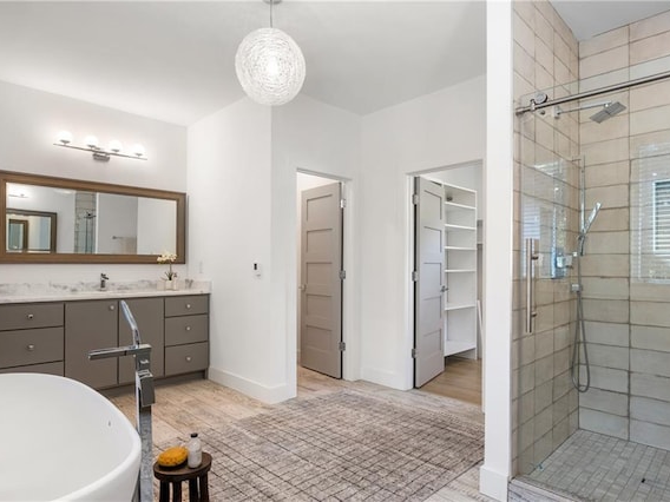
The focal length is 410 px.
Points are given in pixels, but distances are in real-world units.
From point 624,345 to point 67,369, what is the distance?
413 cm

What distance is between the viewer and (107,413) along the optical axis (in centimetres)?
158

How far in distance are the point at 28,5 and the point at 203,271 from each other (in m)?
2.56

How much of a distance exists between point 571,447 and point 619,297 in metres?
0.98

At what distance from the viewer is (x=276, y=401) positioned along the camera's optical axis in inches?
136

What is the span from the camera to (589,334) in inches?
105

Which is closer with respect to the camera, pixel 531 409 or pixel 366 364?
pixel 531 409

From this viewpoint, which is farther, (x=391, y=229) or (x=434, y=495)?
(x=391, y=229)

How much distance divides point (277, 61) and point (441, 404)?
9.41 feet

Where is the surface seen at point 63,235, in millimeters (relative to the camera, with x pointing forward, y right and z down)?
(3843, -2511, -147)

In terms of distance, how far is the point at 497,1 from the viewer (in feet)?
6.91

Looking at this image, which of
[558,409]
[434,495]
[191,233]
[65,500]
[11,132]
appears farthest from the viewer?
[191,233]

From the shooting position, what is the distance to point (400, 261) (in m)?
3.87

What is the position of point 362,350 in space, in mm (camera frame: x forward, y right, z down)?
(4212, 288, 1030)

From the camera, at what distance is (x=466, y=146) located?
11.2ft

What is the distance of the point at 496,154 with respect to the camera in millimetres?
2109

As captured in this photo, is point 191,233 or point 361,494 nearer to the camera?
point 361,494

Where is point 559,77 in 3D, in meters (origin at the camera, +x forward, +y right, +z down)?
(2.60, 1.45, -1.12)

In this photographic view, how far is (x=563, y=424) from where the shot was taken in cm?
249

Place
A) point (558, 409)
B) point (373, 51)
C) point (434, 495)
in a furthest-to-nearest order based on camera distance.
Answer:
point (373, 51) > point (558, 409) > point (434, 495)

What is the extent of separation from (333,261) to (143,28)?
2.51 m

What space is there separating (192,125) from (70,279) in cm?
202

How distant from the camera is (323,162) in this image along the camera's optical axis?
3938 mm
